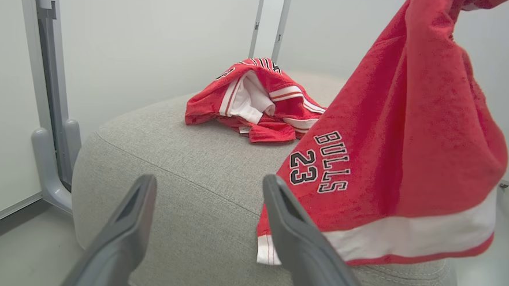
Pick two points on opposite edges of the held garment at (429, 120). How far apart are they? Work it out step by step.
Physical size ≈ 12.8 cm
Endpoints: (357, 66), (503, 175)
Size in pixels = √((503 − 357)² + (175 − 66)²) = 182 px
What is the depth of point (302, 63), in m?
1.350
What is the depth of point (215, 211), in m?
0.327
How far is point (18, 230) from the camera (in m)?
0.662
